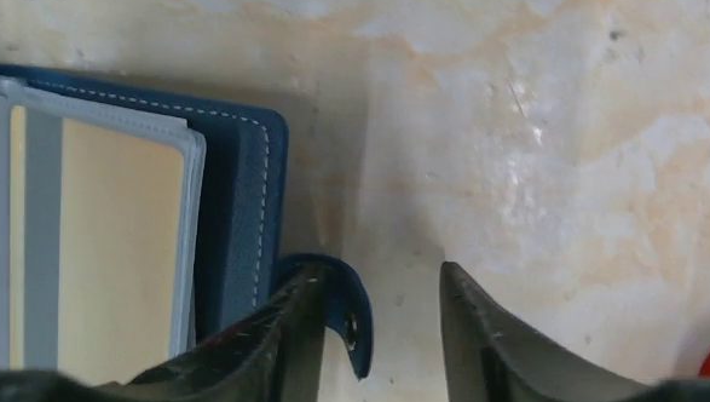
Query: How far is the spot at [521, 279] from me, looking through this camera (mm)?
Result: 154 millimeters.
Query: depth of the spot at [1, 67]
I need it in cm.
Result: 14.1 centimeters.
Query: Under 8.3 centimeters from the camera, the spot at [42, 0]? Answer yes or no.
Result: No.
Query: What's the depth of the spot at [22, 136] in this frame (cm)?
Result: 13.7 centimeters.
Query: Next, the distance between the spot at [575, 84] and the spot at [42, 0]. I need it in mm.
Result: 140 millimeters.
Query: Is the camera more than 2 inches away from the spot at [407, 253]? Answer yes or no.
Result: Yes.
